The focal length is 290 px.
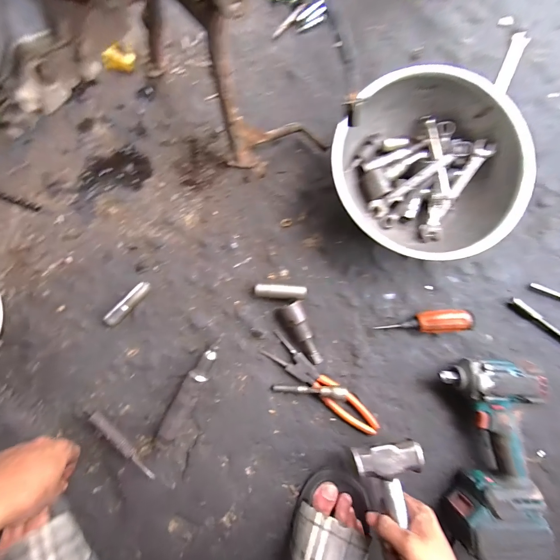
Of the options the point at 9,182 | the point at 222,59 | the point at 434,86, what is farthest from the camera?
the point at 9,182

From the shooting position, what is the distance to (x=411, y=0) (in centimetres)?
48.2

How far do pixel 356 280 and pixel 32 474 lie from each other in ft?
1.524

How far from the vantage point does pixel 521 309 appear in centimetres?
45.7

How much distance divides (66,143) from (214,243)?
0.939 ft

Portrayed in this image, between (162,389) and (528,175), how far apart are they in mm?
609

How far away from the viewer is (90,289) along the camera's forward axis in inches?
17.88

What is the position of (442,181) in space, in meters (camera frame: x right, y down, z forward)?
(0.245, -0.149, 0.433)

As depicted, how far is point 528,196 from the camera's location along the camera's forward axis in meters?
0.385

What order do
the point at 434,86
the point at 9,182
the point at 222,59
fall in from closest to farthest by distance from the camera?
the point at 222,59 → the point at 434,86 → the point at 9,182

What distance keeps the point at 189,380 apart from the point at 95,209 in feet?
1.024

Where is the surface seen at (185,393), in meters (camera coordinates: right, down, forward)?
(-0.139, 0.167, 0.421)

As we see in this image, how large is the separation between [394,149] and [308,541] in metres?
0.589

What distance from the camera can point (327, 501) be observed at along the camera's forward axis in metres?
0.418

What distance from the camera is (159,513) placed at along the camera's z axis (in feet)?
1.467

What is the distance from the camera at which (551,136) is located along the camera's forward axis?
0.488m

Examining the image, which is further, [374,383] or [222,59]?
[374,383]

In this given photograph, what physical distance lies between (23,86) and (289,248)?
342 mm

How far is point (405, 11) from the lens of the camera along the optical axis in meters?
0.483

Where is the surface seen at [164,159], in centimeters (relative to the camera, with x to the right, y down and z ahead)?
(-18.7, -19.5, 46.4)

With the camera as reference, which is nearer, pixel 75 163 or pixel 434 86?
pixel 434 86

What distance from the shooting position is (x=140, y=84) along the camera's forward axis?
1.545ft
